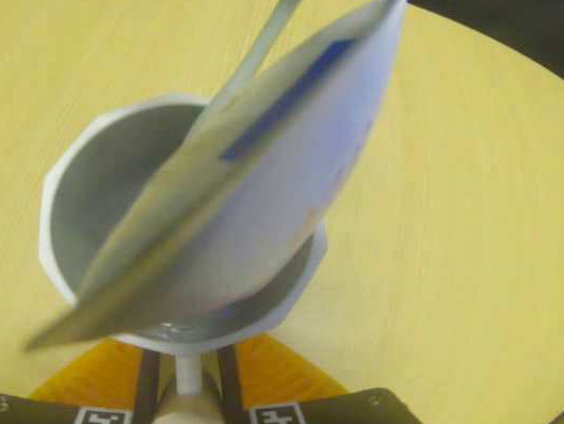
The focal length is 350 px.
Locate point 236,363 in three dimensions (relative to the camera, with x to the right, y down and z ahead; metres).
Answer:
(-0.012, 0.058, 0.106)

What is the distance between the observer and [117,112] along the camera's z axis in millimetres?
81

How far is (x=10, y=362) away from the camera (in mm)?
144

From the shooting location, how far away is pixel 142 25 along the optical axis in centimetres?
23.5

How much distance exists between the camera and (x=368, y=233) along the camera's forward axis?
21.9cm

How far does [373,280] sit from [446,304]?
66 millimetres

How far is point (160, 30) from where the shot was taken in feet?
0.78

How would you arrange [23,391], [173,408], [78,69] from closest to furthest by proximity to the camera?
[173,408] → [23,391] → [78,69]

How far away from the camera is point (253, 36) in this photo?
0.25 m

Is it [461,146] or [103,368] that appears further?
[461,146]

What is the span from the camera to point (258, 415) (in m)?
0.07

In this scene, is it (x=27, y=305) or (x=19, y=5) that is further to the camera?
(x=19, y=5)

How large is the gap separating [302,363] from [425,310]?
14.0 centimetres

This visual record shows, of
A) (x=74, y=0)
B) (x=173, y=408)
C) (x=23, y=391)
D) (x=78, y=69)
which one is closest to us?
(x=173, y=408)

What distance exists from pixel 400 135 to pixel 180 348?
0.23 m

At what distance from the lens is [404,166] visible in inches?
9.45

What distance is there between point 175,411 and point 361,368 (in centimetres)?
15.2

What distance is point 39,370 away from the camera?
149mm

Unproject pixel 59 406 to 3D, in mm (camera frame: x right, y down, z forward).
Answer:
(-51, 61, 62)

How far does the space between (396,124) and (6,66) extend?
1.081ft

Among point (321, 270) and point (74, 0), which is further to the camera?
point (74, 0)

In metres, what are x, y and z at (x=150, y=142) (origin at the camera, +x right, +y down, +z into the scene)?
(-0.039, -0.023, 0.096)

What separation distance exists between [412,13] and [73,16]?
365 millimetres
